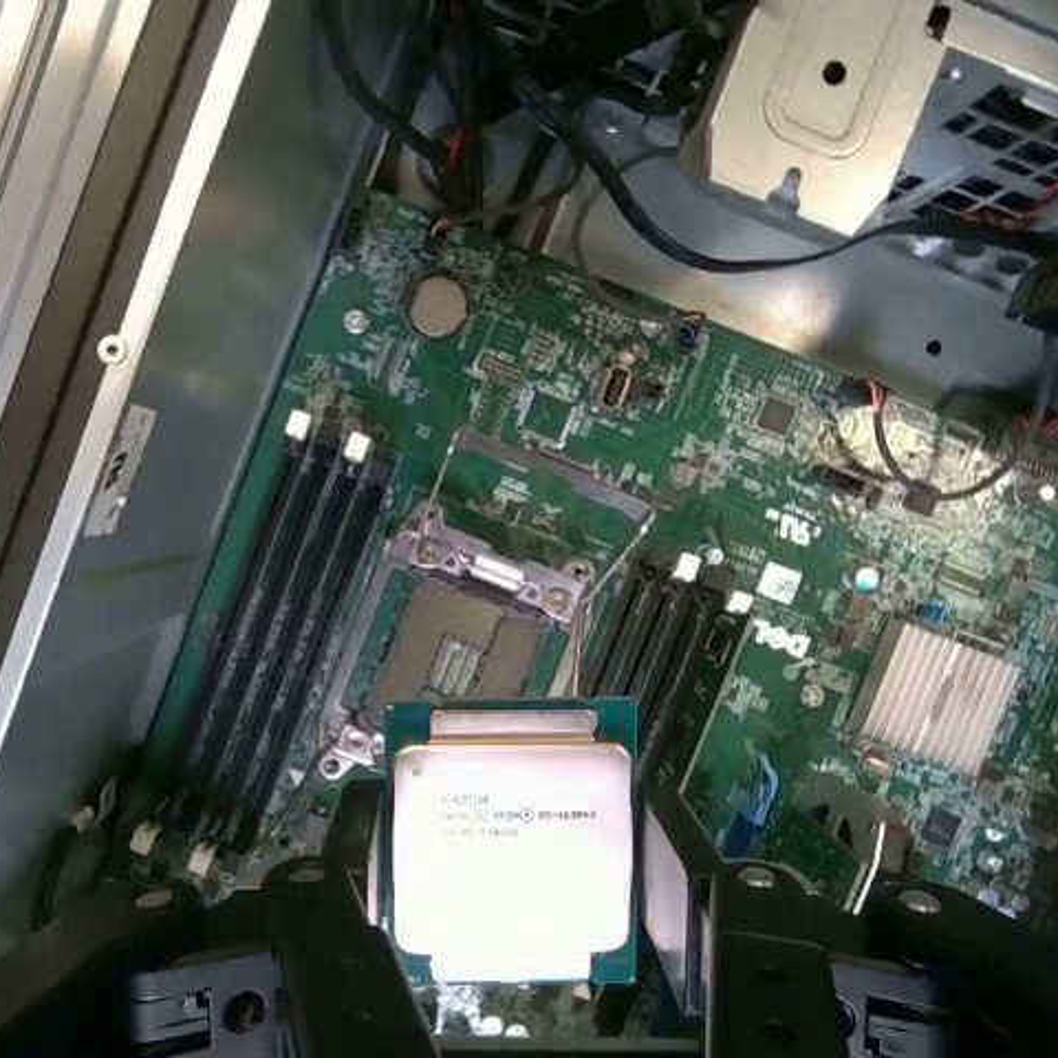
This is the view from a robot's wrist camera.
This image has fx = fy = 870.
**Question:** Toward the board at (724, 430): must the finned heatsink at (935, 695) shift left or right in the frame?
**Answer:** left

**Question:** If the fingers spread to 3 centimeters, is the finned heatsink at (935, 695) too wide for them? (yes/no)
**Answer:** Yes

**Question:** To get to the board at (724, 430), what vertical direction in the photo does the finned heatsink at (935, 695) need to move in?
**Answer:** up

